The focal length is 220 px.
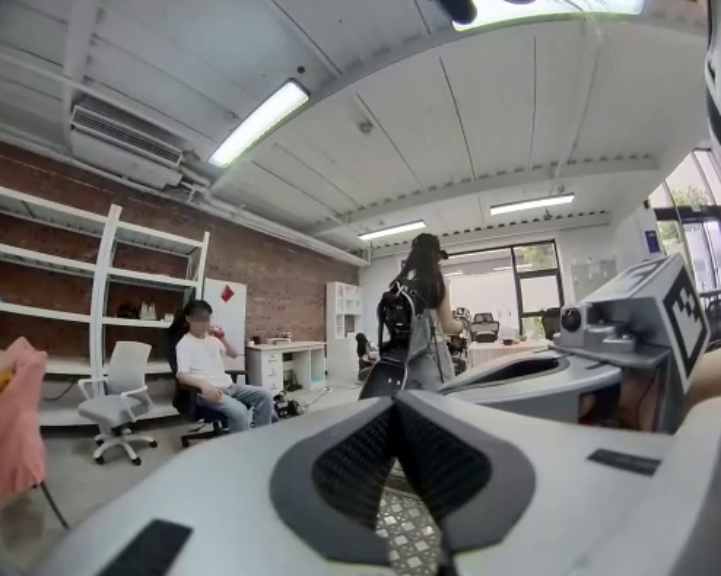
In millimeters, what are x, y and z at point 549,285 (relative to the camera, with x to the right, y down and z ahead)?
(3343, -55, 3088)

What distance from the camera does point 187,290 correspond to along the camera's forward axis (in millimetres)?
2084

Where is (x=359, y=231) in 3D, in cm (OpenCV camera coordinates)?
(-2.0, -103.6, 391.6)

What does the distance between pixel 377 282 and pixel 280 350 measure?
255.6cm

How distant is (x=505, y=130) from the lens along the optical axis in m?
1.44

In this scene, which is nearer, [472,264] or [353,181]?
[353,181]

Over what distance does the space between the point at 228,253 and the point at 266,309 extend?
3.075 ft

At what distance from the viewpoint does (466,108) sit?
1.32 m

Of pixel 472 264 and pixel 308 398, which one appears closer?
pixel 308 398

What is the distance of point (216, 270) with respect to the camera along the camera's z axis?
251.8 centimetres

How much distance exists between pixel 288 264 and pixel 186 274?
5.078ft

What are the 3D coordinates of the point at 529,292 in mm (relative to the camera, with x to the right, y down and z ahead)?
(3015, 79, 3283)

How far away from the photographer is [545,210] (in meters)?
2.71

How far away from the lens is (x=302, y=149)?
6.263 ft

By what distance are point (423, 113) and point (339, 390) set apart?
3.34 m

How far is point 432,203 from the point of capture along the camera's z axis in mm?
2553

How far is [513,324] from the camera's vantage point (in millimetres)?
3396

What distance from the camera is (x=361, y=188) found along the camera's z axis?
2.61m

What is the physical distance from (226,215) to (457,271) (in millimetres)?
4010

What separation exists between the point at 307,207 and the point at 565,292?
14.648 ft

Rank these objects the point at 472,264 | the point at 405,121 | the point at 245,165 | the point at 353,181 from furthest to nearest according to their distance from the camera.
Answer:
the point at 472,264
the point at 353,181
the point at 245,165
the point at 405,121

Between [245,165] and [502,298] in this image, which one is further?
[502,298]

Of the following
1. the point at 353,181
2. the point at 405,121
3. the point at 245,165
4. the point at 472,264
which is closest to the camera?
the point at 405,121
